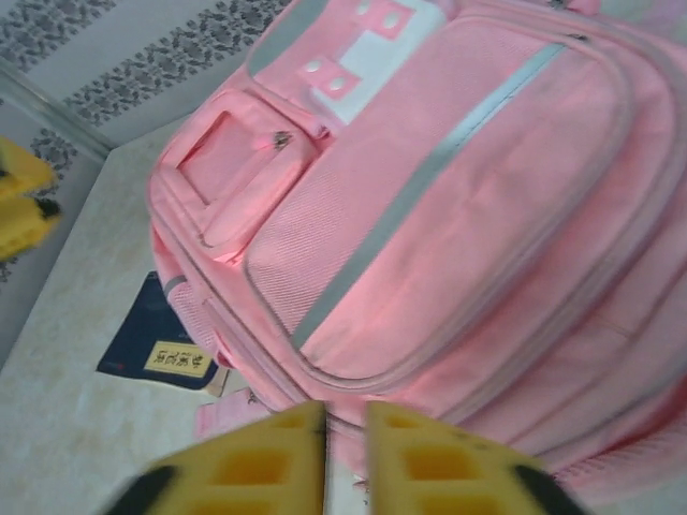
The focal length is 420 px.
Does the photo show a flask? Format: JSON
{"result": false}
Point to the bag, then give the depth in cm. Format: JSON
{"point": [462, 216], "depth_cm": 20}
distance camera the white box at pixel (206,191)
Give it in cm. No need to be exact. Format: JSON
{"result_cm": null}
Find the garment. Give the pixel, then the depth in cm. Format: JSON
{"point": null, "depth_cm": null}
